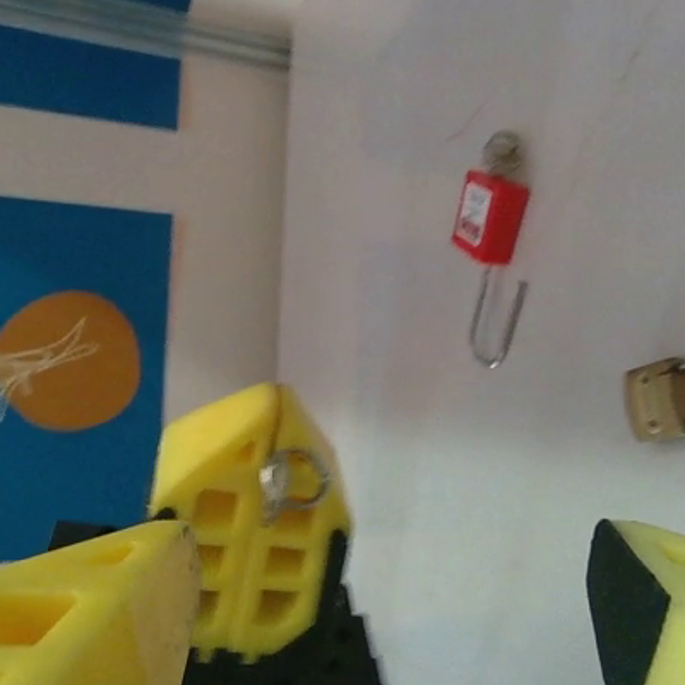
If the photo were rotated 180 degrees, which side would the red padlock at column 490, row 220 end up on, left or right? left
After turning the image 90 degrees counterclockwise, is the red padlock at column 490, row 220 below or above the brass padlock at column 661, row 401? below
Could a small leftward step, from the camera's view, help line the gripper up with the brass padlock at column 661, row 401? no
